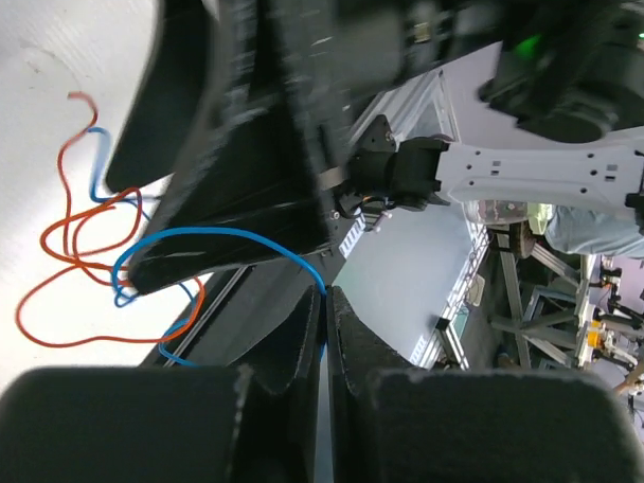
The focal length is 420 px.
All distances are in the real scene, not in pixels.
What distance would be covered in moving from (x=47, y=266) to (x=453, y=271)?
809 millimetres

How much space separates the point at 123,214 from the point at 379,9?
0.959 feet

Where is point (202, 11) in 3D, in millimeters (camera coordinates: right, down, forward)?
(-51, -98, 177)

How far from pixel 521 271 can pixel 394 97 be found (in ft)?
11.735

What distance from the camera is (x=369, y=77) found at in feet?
0.530

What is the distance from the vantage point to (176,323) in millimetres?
418

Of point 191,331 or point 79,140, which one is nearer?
point 79,140

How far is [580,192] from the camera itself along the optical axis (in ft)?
1.335

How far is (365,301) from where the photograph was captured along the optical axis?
67.6 centimetres

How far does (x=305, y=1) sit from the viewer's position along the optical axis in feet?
0.342

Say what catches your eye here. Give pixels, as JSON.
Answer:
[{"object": "blue cable", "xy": [253, 235]}]

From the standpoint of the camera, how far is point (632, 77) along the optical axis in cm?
17.3

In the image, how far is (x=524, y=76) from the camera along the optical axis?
0.592 feet

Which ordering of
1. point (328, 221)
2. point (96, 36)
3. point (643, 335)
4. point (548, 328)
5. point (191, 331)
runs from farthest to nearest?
1. point (548, 328)
2. point (643, 335)
3. point (191, 331)
4. point (96, 36)
5. point (328, 221)

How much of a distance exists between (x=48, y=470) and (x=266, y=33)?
112mm

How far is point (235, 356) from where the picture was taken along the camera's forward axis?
0.480 m

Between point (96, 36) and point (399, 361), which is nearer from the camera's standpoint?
point (399, 361)

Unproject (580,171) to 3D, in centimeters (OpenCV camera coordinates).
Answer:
(25.7, -7.0, 40.5)
